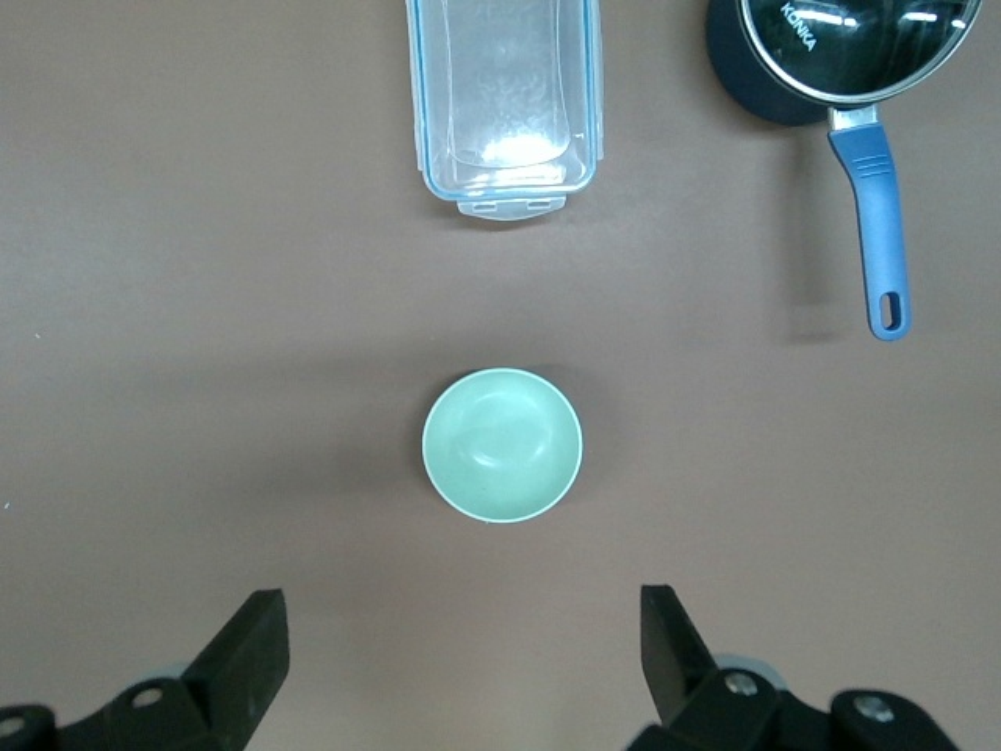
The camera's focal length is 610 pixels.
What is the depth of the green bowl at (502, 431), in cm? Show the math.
Real size ≈ 13.6 cm
Edge pixels: (423, 445), (582, 445)
Size in the image = 582 − 423 = 159 px
Depth = focal length × real size / size in the image = 610 × 13.6 / 159 = 52.2 cm
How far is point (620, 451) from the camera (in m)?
0.560
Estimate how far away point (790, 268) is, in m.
0.532
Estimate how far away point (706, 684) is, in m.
0.106
